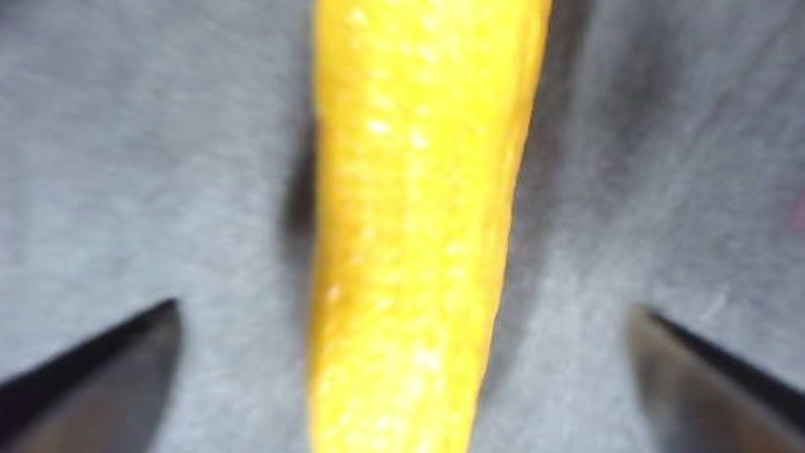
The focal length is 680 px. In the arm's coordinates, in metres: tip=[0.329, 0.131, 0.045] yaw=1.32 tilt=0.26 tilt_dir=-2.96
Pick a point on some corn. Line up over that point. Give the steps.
Corn: pixel (428, 159)
Going straight down, the gripper lands at: (422, 349)
Error right in the image: about 0.001 m
Error up in the image: about 0.035 m
Image right, in the arm's axes = (cos(yaw), sin(yaw)) = (cos(1.32), sin(1.32)) = (0.248, 0.969)
Image up, in the arm's axes = (-sin(yaw), cos(yaw)) = (-0.969, 0.248)
Move = error right * image right + error up * image up = 0.001 * (0.248, 0.969) + 0.035 * (-0.969, 0.248) = (-0.034, 0.010) m
New position = tip + move = (0.329, 0.131) + (-0.034, 0.010) = (0.295, 0.141) m
Length of the move = sqrt((-0.034)^2 + 0.010^2) = 0.035 m
Lined up before moving (within 0.02 m)? 0.035 >= 0.02, so no
